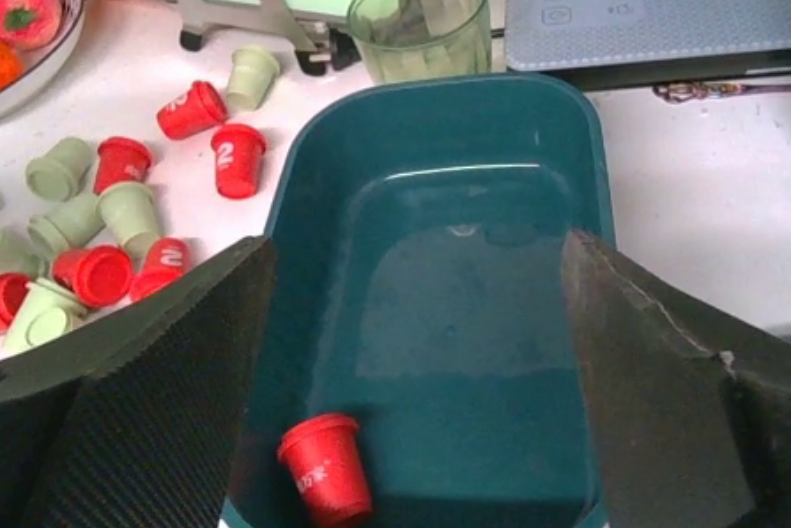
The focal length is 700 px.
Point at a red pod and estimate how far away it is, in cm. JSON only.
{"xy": [238, 144], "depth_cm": 44.9}
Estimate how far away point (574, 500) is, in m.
0.287
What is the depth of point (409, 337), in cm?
35.6
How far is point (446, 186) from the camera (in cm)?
41.6
